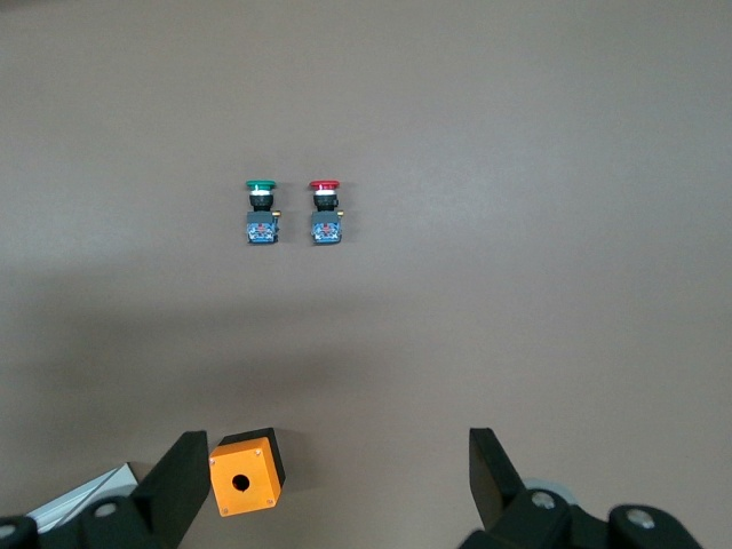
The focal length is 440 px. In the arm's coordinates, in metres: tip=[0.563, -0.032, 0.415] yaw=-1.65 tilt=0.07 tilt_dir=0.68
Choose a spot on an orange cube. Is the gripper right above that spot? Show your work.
Orange cube: at (245, 474)
Where the gripper would land: (373, 301)
Offset right in the picture ≈ -0.159 m
Offset up in the picture ≈ -0.206 m
Picture right, in the arm's axes = (cos(yaw), sin(yaw)) = (cos(-1.65), sin(-1.65)) = (-0.079, -0.997)
Picture up, in the arm's axes = (-sin(yaw), cos(yaw)) = (0.997, -0.079)
Move = offset right * picture right + offset up * picture up = -0.159 * (-0.079, -0.997) + (-0.206) * (0.997, -0.079) = (-0.193, 0.175) m
New position = tip + move = (0.563, -0.032) + (-0.193, 0.175) = (0.370, 0.143) m
Distance to move = sqrt((-0.193)^2 + 0.175^2) = 0.261 m
Lined up (within 0.02 m)? 0.261 >= 0.02, so no
